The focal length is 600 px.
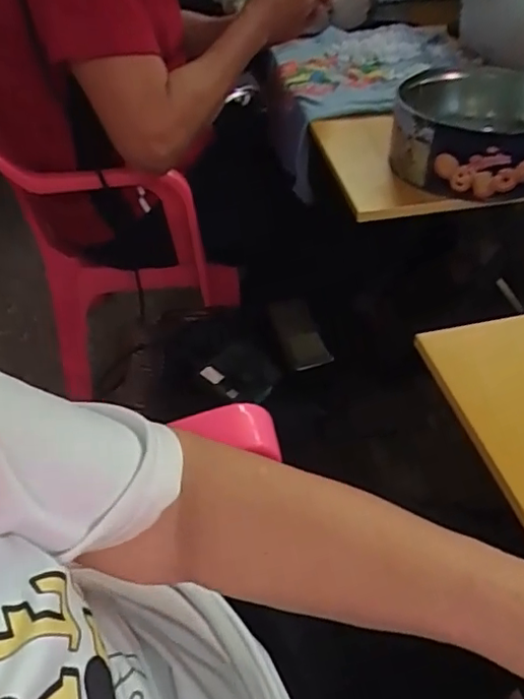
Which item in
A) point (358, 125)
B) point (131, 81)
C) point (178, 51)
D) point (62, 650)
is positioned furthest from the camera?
point (178, 51)

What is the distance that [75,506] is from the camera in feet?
0.839

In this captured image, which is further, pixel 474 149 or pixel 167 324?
pixel 167 324

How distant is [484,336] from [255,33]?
55.9 centimetres

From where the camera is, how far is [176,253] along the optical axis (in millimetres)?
980

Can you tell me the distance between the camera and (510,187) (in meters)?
0.638

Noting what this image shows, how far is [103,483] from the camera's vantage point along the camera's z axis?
26.8cm

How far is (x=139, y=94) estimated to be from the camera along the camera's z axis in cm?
73.6

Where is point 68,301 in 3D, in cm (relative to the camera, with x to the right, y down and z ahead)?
(-36.8, -9.2, 114.0)

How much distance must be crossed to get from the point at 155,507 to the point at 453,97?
68.9 cm

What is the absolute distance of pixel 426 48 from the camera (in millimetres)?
1045

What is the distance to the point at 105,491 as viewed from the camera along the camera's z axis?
10.51 inches

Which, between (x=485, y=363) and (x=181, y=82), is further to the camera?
(x=181, y=82)

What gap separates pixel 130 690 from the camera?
29.1 cm

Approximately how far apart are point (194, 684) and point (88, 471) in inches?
5.61

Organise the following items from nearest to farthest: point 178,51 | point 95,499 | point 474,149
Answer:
point 95,499 → point 474,149 → point 178,51

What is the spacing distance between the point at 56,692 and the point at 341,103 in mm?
840

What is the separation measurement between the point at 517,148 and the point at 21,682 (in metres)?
0.610

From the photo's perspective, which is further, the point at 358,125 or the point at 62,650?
the point at 358,125

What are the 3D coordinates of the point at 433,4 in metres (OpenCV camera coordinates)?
(0.421, -0.848, 1.464)

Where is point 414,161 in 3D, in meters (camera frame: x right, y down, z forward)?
(0.169, -0.208, 0.658)

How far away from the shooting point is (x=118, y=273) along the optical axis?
1.021m

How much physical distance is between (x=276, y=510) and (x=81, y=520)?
0.092 m
